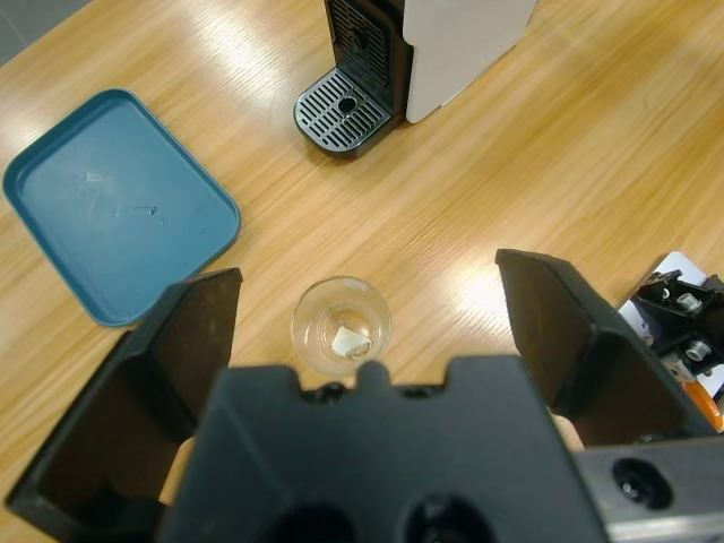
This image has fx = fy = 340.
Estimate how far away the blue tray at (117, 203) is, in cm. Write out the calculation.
Real size ≈ 17.1 cm
Opposite edges: (50, 259), (186, 150)
Size in the image = √((186 - 50)² + (259 - 150)²) = 174 px
Distance from the camera = focal length × real size / size in the image = 340 × 17.1 / 174 = 33.4 cm
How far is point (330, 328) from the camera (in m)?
0.313
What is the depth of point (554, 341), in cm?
8.7
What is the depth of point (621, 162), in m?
0.349
